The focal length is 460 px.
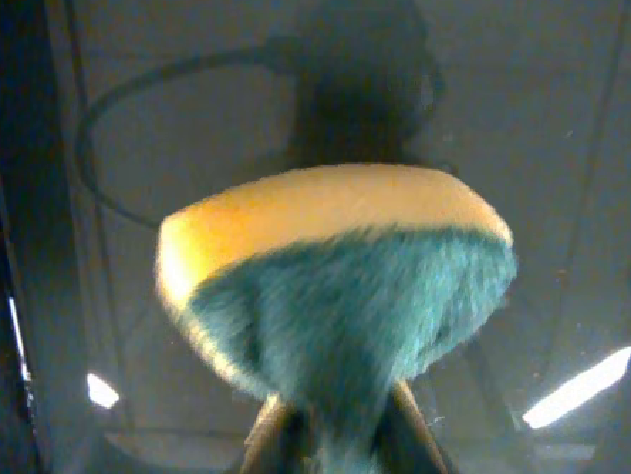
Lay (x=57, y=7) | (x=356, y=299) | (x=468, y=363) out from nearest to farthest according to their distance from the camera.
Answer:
(x=356, y=299)
(x=57, y=7)
(x=468, y=363)

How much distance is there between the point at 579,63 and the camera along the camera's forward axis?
8.9 cm

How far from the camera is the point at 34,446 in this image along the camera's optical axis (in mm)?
128

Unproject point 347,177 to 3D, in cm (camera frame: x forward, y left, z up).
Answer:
(8.0, -0.6, 1.0)

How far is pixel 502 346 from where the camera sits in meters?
0.112

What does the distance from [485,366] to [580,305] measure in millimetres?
28

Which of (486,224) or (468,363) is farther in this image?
(468,363)

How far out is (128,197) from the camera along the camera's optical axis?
107 millimetres

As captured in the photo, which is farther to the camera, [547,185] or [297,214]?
[547,185]

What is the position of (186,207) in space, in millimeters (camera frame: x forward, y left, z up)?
(107, 29, 7)

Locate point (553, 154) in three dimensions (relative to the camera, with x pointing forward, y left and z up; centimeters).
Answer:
(9.6, -5.1, 1.8)

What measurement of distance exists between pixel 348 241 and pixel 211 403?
0.256ft

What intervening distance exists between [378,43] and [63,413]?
0.125 m

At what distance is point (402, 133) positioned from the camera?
97 mm

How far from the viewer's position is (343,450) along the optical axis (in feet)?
0.259

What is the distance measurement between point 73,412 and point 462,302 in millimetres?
110

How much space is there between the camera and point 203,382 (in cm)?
12.3

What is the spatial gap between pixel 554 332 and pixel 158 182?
0.101 meters

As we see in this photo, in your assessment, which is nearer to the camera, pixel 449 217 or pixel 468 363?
pixel 449 217

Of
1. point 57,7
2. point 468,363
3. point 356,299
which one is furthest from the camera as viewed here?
point 468,363

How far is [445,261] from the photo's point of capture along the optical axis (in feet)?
0.249

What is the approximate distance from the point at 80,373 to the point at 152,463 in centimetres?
3.4

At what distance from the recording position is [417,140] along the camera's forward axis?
9.7 centimetres
